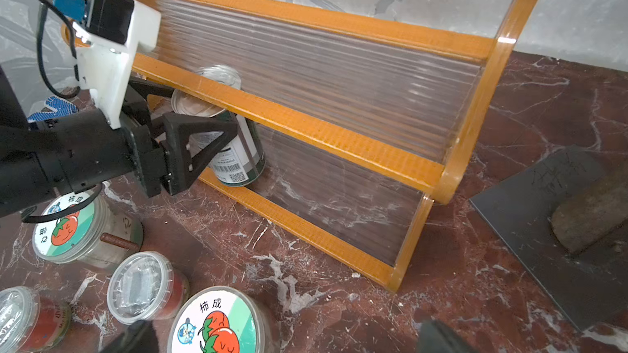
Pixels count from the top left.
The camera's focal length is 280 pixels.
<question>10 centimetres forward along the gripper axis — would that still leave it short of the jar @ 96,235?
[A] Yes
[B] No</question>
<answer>A</answer>
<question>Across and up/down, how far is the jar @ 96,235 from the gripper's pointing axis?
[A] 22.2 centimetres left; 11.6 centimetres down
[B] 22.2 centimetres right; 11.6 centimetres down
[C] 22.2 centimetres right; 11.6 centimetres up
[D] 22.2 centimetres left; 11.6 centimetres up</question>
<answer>A</answer>
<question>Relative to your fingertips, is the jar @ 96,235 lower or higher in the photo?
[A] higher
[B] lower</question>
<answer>A</answer>
